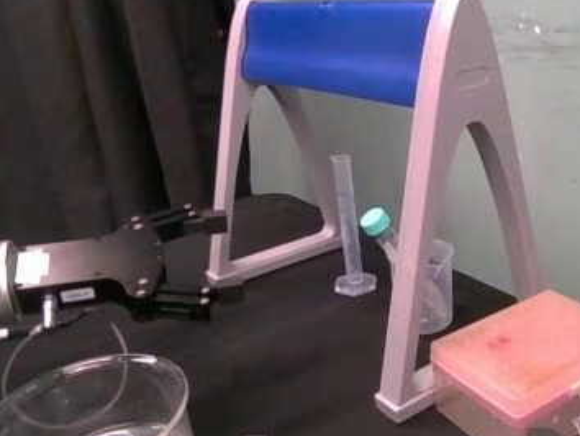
[request] Taking 70cm as the threshold, is the spot at pixel x=552, y=425 beyond it from the camera?
[reply] No
[request] Please report the distance between the lens and the spot at pixel x=174, y=217. Answer in cm.
[reply] 51cm
[request] Can you tell if the spot at pixel x=377, y=133 is more than 77cm away from the camera?
[reply] Yes
